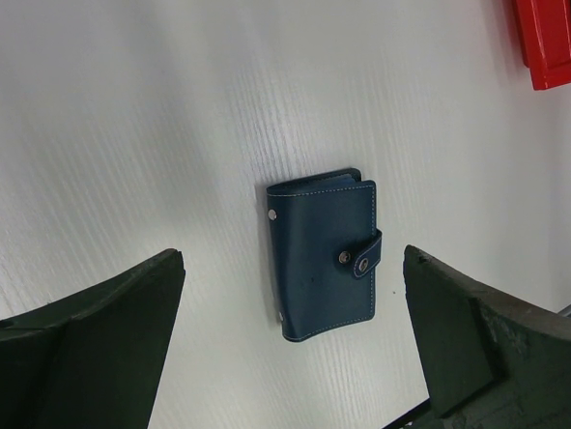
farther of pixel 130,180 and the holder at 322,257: the holder at 322,257
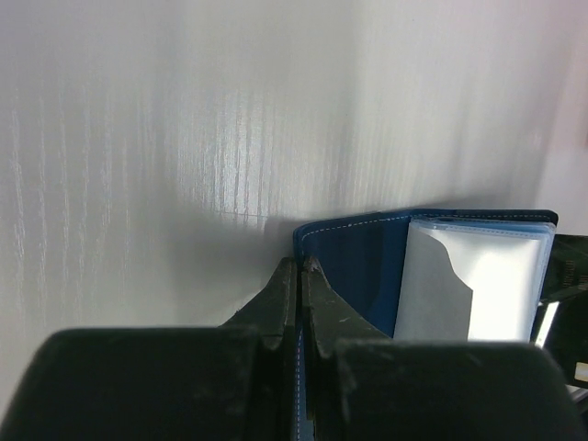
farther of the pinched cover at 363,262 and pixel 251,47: the pinched cover at 363,262
